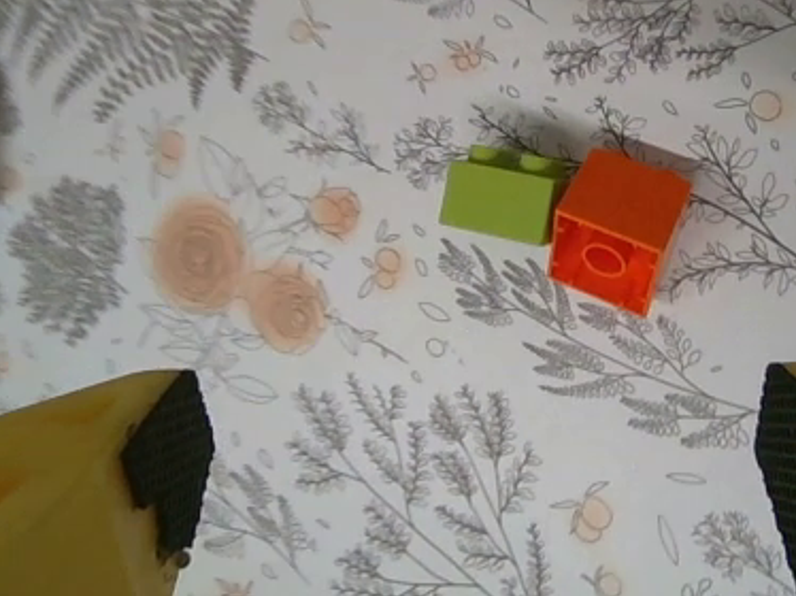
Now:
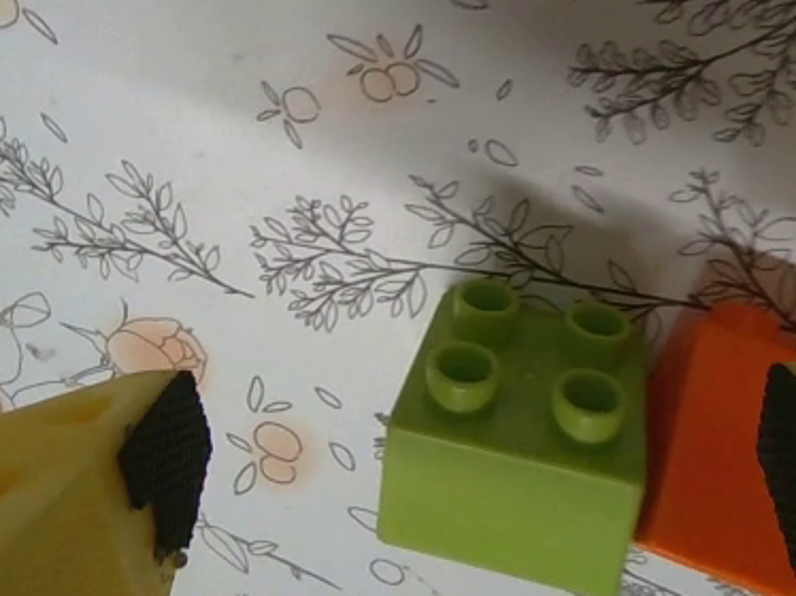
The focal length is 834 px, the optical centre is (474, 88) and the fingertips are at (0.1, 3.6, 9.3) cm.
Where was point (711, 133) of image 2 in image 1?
[603, 79]
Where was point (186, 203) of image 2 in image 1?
[366, 123]
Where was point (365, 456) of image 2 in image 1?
[432, 266]
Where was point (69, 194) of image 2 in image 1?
[311, 121]
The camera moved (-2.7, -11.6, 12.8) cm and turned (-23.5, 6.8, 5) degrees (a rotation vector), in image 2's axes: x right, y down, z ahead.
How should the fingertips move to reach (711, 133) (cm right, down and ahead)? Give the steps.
Match in image 1: (603, 79)
Lens distortion: small
With the camera's turn undone = (603, 79) rotated by (23.5, -6.8, -5) degrees = (492, -291)
Parallax in y = -291 - 133 = -424 px
Pixels from centre = -291 - 88 = -379 px
Depth = (focal length * move down - pixels from centre * move ahead) / parallax = (834 * (-11.6) - (-379) * 12.8) / (-424) = (-9674.4 - (-4851.2)) / (-424) = -4823.2 / (-424) = 11.4 cm
Right of the camera = (x - centre x) * depth / focal length = (711 - 474) * 11.4 / 834 = 3.2 cm
Down from the camera = (y - centre y) * depth / focal length = (133 - 88) * 11.4 / 834 = 0.6 cm
Offset = (right, down, depth) - fingertips = (3.2, 0.6, 11.4) - (0.1, 3.6, 9.3) = (3.1, -3.0, 2.1) cm
Would the fingertips close on that exact spot? no
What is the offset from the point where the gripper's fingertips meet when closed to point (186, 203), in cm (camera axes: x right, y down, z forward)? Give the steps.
Match in image 1: (366, 123)
Lens distortion: small
With the camera's turn undone = (366, 123) rotated by (23.5, -6.8, -5) degrees = (239, -222)
Parallax in y = -222 - 203 = -425 px
Pixels from centre = -222 - 88 = -310 px
Depth = (focal length * move down - pixels from centre * move ahead) / parallax = (834 * (-11.6) - (-310) * 12.8) / (-425) = (-9674.4 - (-3968)) / (-425) = -5706.4 / (-425) = 13.4 cm
Right of the camera = (x - centre x) * depth / focal length = (186 - 474) * 13.4 / 834 = -4.6 cm
Down from the camera = (y - centre y) * depth / focal length = (203 - 88) * 13.4 / 834 = 1.8 cm
Offset = (right, down, depth) - fingertips = (-4.6, 1.8, 13.4) - (0.1, 3.6, 9.3) = (-4.7, -1.8, 4.1) cm
Would the fingertips close on that exact spot? no
